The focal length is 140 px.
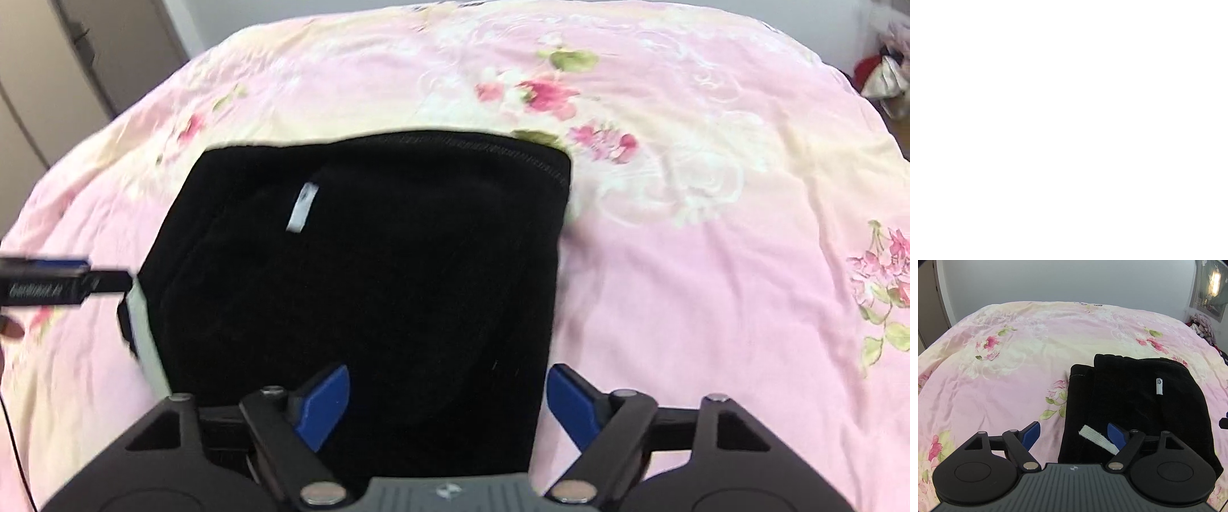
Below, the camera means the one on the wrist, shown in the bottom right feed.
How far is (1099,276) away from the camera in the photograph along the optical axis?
1193 millimetres

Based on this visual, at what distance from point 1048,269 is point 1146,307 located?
1.26 metres

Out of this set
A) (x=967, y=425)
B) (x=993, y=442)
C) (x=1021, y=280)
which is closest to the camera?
(x=993, y=442)

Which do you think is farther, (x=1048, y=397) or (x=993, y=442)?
(x=1048, y=397)

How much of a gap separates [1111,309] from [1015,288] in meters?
1.46

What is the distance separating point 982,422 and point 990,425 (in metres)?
0.02

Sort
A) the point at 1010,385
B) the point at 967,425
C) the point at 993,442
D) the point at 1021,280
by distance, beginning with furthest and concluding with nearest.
the point at 1021,280 > the point at 1010,385 > the point at 967,425 > the point at 993,442

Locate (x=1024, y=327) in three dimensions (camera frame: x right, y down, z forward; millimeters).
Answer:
(-185, -235, 494)

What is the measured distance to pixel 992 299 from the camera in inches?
58.15

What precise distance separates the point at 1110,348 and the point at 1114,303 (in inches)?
55.47

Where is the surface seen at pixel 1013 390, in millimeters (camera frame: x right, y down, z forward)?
(-131, 3, 298)

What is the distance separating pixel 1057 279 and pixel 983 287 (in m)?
1.13

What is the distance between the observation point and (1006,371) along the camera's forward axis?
0.33 metres

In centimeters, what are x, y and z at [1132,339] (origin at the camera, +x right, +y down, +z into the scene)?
(19.4, -15.9, 42.3)

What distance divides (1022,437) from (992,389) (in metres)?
0.25

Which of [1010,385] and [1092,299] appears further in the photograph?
[1092,299]

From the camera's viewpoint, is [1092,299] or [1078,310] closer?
[1078,310]

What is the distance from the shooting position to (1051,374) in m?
0.33

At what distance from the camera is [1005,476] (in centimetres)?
4.9

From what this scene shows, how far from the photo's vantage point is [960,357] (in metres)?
0.38

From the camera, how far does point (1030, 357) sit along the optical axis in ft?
1.19

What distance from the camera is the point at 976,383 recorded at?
1.017 feet

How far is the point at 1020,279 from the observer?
1.28 meters
